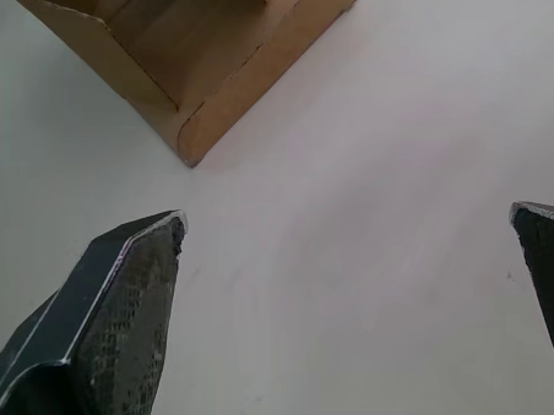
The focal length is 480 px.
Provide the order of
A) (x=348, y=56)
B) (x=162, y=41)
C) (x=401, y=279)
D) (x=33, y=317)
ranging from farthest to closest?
(x=162, y=41) → (x=348, y=56) → (x=401, y=279) → (x=33, y=317)

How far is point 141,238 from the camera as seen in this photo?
81 millimetres

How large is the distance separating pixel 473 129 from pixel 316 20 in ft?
0.27

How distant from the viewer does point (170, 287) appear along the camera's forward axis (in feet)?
0.31

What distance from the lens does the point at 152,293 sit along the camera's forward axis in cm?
8.3

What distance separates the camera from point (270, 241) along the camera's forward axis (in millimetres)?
161

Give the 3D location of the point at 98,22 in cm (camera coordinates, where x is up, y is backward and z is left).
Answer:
(6.8, -18.1, 6.6)

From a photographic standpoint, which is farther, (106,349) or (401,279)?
(401,279)

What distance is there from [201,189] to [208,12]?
0.10m

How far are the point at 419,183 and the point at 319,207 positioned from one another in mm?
34

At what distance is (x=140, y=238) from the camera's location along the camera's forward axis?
80 millimetres

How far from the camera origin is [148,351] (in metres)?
0.08

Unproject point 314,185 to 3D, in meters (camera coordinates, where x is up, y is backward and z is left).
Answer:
(0.007, -0.163, -0.013)

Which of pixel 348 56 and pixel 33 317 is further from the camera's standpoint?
pixel 348 56

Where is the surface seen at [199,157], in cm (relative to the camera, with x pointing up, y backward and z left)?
(2.0, -19.5, 3.1)

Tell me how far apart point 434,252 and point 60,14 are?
6.32 inches

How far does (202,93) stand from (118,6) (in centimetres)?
10.5

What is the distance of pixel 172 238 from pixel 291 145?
0.289ft

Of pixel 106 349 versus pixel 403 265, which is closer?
pixel 106 349

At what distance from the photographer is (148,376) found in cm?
8.2

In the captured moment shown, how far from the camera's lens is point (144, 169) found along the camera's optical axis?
20.6 centimetres

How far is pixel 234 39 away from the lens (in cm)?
21.6

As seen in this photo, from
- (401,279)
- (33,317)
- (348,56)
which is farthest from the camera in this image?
(348,56)
